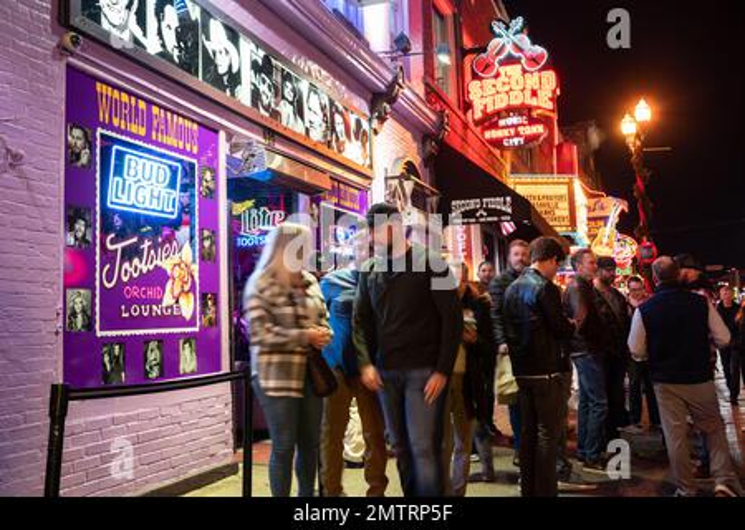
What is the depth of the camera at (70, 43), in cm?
484.8
